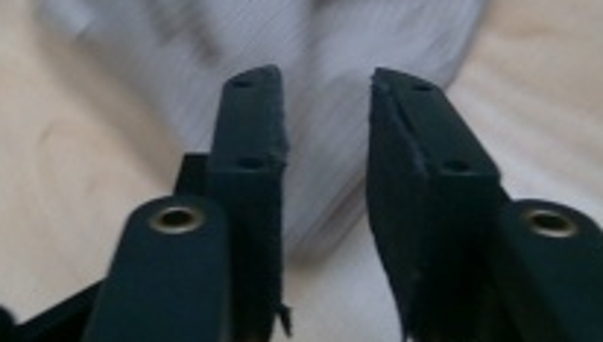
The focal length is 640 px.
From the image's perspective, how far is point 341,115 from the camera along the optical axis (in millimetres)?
152

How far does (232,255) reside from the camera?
78 millimetres

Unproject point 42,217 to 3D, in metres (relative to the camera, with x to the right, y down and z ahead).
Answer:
(-0.064, 0.011, 0.156)

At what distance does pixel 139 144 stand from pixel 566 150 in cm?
11.3

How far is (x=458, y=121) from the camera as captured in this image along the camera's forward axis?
8.6 centimetres

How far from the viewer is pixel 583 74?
0.606ft

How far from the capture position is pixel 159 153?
0.543 ft

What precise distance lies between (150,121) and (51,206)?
0.03m

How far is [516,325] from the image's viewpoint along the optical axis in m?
0.07

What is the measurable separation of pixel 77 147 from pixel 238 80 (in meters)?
0.09

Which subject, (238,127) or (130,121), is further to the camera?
(130,121)

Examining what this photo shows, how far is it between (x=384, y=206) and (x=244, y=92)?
0.03 m

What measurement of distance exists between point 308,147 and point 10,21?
105 millimetres

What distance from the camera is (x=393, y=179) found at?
8.8 cm

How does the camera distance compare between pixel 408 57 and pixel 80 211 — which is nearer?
pixel 80 211

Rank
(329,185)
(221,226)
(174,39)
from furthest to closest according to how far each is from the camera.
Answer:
(174,39) → (329,185) → (221,226)

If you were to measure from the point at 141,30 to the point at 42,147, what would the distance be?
41 mm

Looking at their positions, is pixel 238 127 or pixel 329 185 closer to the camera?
pixel 238 127

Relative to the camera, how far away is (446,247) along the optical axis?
0.08 m

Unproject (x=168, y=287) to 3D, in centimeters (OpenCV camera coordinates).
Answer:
(-1.3, 1.1, 6.2)

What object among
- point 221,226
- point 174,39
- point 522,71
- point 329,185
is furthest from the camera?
point 522,71

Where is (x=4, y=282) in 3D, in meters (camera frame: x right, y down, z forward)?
(-0.069, 0.026, 0.148)

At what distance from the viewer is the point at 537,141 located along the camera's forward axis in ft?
0.57
